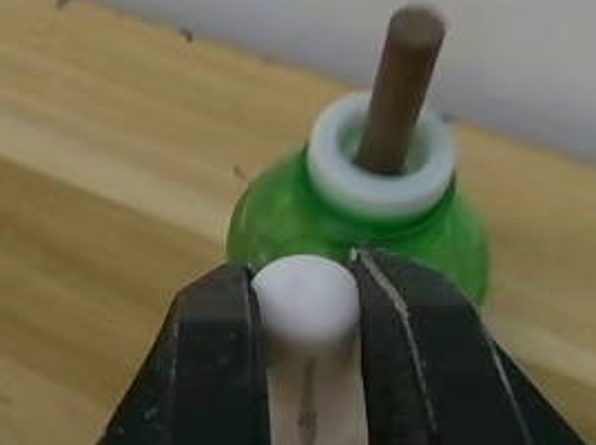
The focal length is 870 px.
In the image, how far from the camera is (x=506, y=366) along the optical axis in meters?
0.077

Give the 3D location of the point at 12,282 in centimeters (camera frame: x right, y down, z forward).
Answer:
(-5.3, 1.1, 15.8)

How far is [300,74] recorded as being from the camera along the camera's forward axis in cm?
19.7

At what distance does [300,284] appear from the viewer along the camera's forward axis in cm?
8.8

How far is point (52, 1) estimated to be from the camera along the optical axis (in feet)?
0.675

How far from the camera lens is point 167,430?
0.209 ft

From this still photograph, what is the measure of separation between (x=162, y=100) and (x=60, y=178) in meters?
0.030

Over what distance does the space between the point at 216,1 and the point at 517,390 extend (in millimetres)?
156

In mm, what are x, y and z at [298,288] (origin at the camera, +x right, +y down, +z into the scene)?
(0, 7, 88)

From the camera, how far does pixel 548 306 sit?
0.543ft

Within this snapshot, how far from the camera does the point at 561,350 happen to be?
0.160 m

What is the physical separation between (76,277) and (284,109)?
0.060 meters

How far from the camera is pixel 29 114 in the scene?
183 millimetres

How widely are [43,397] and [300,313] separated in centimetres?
7.5

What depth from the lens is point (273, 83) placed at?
195 mm

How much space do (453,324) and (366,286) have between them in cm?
1.1

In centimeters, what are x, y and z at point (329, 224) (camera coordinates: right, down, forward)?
(0.5, 0.0, 14.6)
